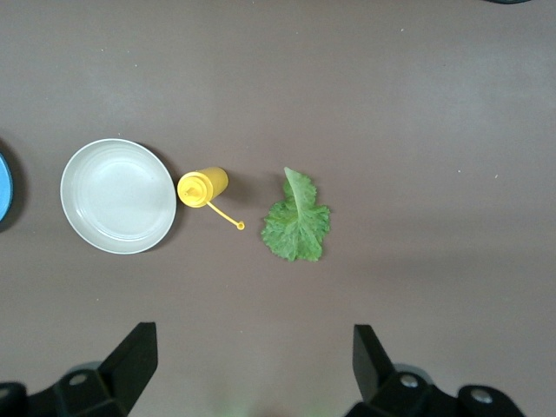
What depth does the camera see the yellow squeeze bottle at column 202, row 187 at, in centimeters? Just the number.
43.0

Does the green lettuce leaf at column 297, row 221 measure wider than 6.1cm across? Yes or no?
Yes.

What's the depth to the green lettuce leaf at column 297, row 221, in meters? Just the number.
0.572

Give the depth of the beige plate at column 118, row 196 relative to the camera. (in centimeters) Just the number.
58.4

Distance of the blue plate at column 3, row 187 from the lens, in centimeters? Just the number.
57.3

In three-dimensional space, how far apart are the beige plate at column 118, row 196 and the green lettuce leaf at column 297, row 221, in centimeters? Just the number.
31.5

